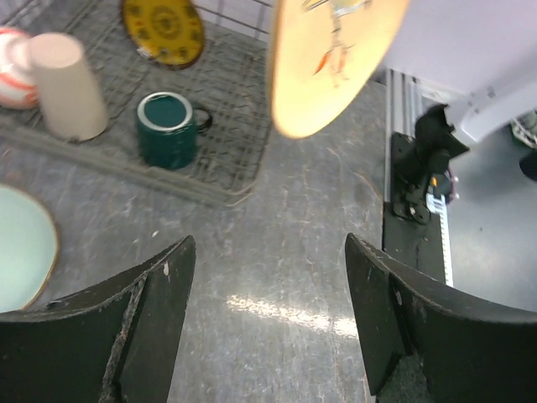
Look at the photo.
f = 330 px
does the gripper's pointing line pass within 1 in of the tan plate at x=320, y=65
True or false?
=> False.
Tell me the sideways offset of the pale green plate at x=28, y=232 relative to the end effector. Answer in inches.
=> Lining my fingers up with the pale green plate at x=28, y=232 takes a sideways move of 12.1 in to the left.
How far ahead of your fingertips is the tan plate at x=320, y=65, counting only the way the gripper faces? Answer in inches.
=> Depth-wise, along the approach, the tan plate at x=320, y=65 lies in front of the fingers by 7.6 in.
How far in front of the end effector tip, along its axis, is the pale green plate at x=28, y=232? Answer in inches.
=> The forward distance from the fingertips along the gripper's pointing direction to the pale green plate at x=28, y=232 is 6.0 in.
